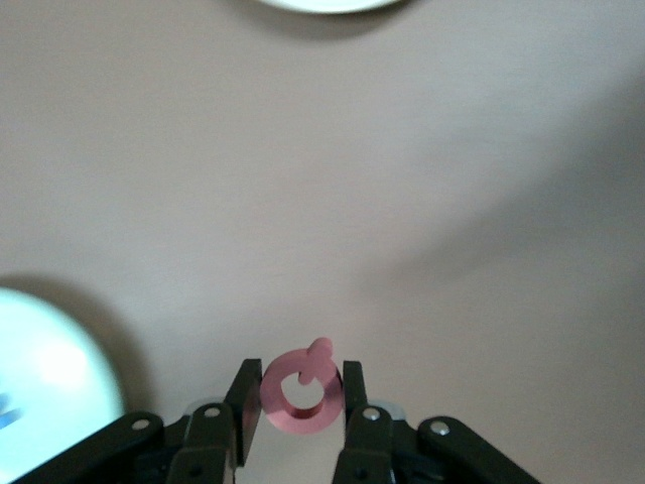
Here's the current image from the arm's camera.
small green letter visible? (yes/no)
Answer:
No.
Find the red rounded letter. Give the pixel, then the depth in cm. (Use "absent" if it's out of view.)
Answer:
(299, 393), 29.3 cm
